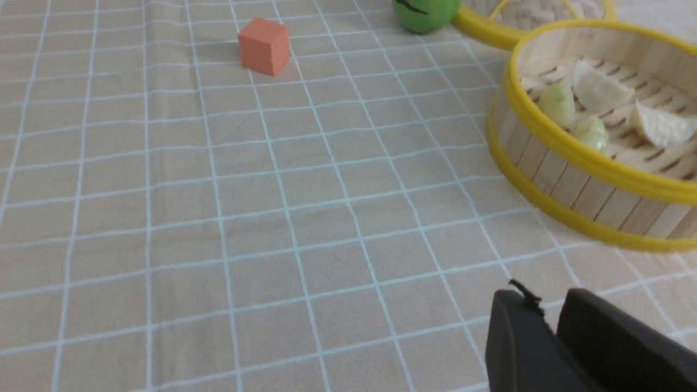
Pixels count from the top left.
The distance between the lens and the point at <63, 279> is 31 cm.
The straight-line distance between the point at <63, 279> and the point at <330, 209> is 18 cm.
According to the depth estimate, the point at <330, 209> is 37 cm from the camera.
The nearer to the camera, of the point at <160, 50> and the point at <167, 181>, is the point at <167, 181>.
